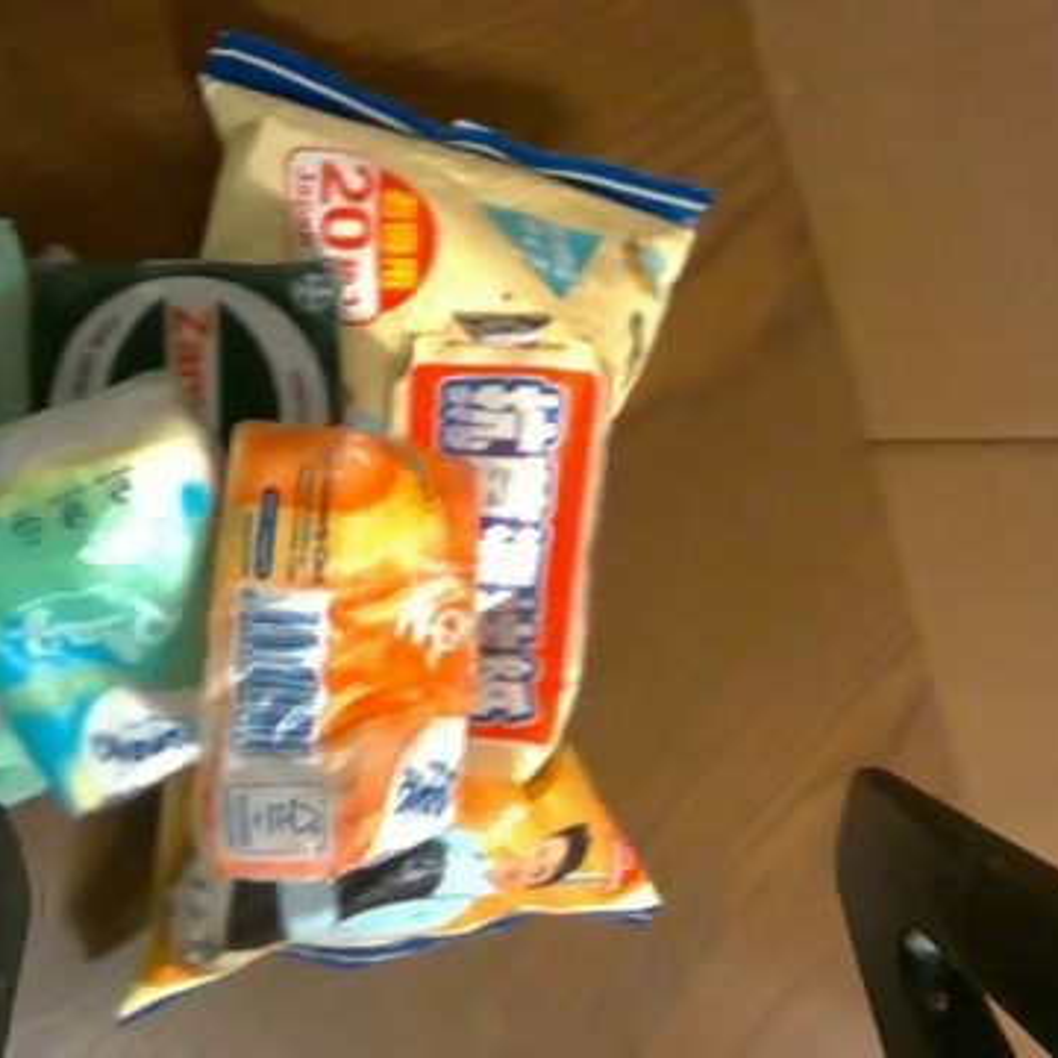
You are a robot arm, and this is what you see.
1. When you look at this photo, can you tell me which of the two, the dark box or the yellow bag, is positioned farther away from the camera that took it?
the yellow bag
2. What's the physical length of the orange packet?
7.6 cm
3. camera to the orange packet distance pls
15.7 cm
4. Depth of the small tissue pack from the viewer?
15.6 cm
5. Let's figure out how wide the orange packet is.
4.7 cm
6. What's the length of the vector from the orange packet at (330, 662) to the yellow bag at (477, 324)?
9.2 cm
